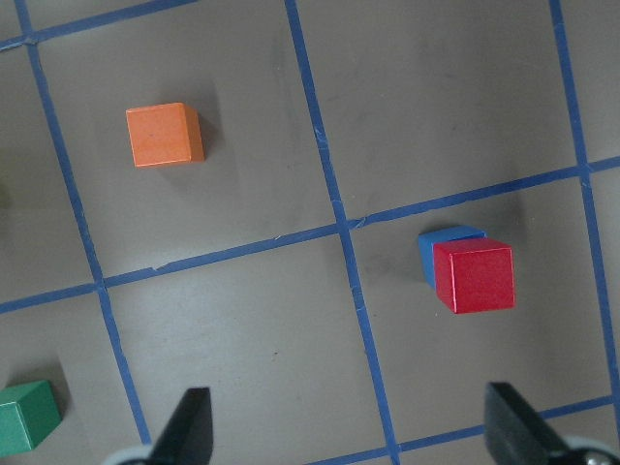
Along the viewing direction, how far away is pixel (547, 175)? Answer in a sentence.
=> It's roughly 16.9 in from the lens.
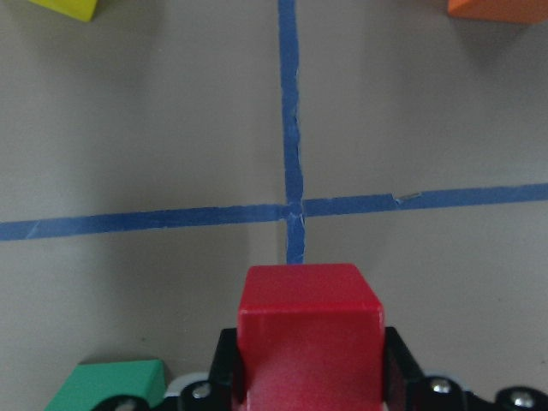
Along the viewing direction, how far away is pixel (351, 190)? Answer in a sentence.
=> It's roughly 8.2 in from the lens.
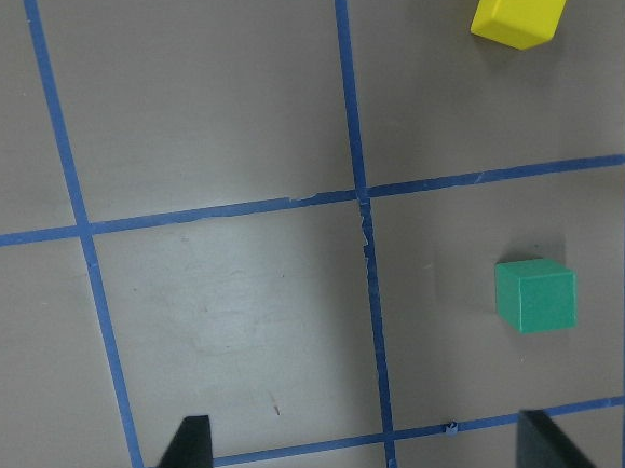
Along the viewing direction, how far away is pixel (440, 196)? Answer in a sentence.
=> It's roughly 17.1 in from the lens.
